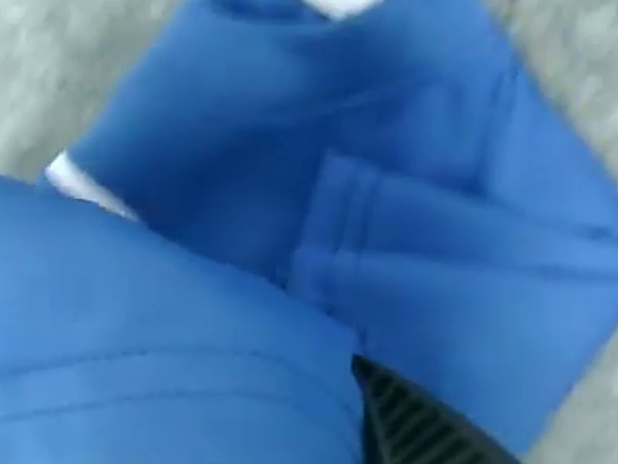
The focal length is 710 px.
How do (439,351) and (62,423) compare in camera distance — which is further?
(439,351)

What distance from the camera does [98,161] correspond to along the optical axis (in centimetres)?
17.4

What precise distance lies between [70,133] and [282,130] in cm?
6.7

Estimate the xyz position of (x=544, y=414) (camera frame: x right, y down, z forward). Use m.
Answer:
(0.055, 0.042, 0.160)

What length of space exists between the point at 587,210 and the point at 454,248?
3.5 centimetres

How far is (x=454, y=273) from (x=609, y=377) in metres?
0.057

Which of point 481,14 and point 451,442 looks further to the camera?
point 481,14

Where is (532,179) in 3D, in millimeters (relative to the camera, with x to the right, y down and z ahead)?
(53, -13, 167)

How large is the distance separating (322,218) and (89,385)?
7.6cm

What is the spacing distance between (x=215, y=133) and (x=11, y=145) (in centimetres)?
7.0

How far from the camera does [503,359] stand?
0.157m

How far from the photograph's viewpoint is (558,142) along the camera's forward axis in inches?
6.56

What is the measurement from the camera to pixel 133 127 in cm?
17.8

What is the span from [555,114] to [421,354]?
67mm

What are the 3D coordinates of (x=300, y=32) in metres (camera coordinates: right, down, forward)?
(-0.002, -0.048, 0.174)

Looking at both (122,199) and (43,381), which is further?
(122,199)

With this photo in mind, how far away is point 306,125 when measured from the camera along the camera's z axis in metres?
0.178

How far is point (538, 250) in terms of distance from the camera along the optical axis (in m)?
0.163

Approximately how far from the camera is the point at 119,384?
10.1 centimetres

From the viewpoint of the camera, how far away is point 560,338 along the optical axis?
6.30 inches

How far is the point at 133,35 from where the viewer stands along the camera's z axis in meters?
0.202
